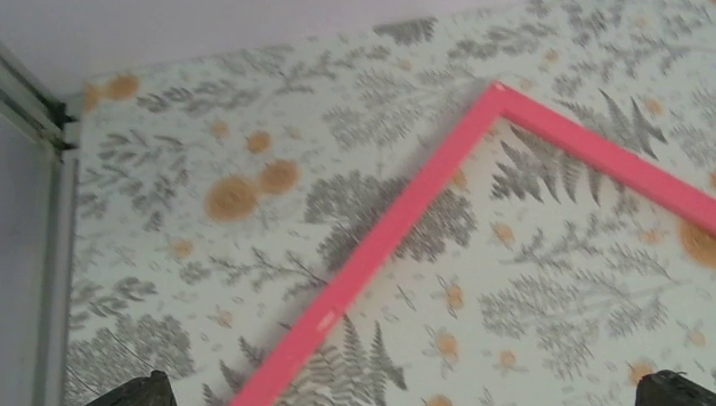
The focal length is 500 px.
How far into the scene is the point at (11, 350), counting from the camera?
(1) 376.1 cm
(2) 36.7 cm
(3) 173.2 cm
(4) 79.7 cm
2
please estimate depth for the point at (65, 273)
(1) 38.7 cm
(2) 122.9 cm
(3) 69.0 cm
1
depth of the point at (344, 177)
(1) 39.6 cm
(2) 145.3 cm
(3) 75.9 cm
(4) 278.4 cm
1
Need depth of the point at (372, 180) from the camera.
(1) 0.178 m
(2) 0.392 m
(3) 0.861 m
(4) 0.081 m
2
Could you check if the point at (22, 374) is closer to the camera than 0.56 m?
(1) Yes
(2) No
1
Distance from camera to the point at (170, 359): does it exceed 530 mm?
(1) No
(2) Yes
1
